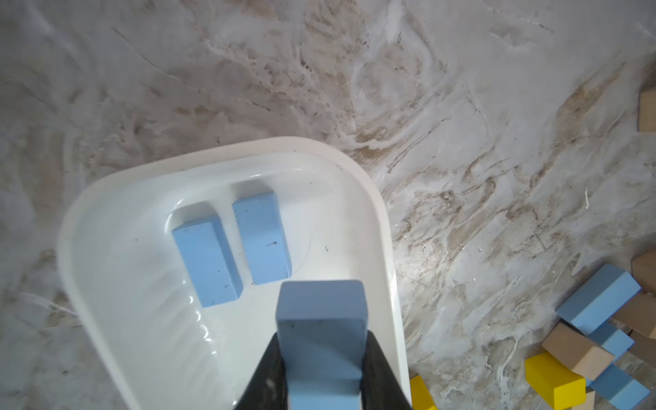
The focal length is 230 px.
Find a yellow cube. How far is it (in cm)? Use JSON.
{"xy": [557, 383], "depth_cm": 21.0}
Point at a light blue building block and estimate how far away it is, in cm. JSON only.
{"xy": [322, 316], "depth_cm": 7.1}
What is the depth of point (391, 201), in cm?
18.2
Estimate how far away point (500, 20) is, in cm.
15.6
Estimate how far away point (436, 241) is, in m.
0.194
